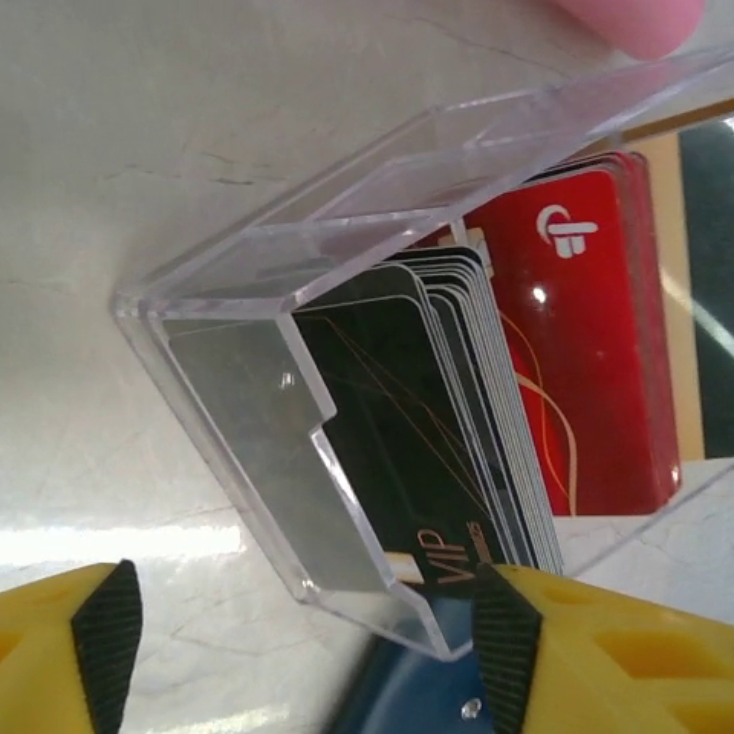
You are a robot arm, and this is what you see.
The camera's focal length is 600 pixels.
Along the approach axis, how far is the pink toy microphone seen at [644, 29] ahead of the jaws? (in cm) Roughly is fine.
11 centimeters ahead.
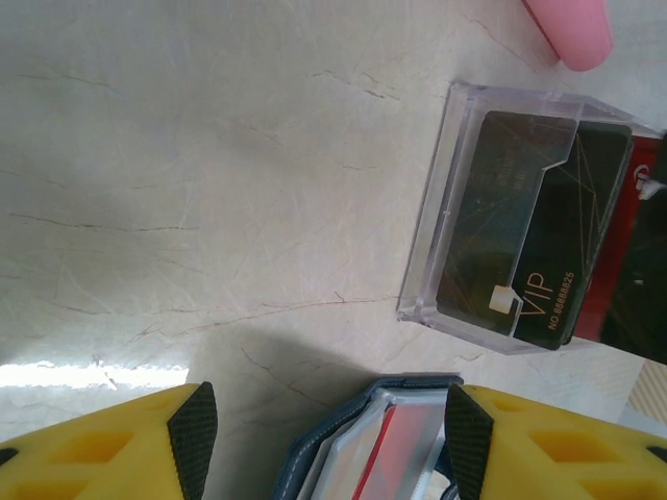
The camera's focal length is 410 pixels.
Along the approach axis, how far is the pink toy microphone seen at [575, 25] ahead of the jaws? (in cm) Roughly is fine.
13 centimeters ahead.
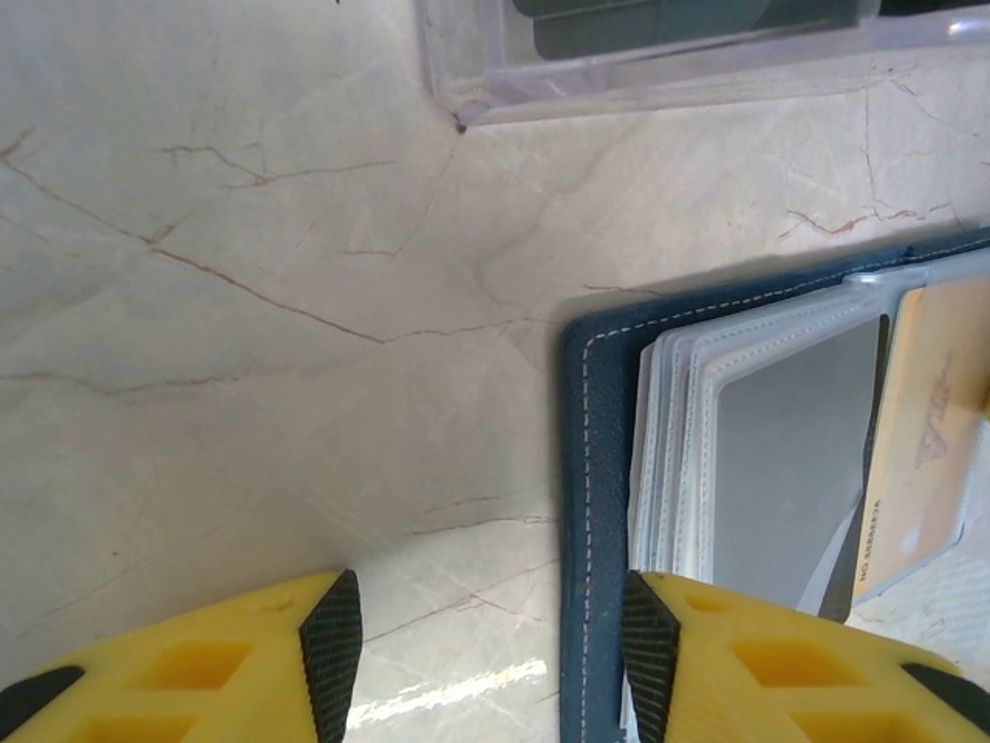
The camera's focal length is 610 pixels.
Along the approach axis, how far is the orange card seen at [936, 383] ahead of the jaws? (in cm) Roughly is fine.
7 centimeters ahead.
